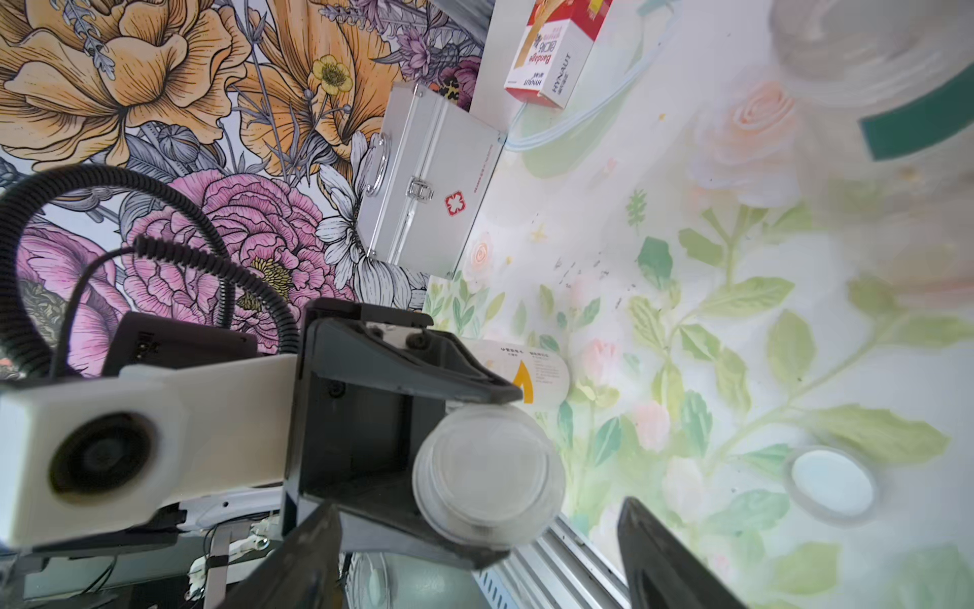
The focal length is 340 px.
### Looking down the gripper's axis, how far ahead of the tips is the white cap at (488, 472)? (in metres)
0.008 metres

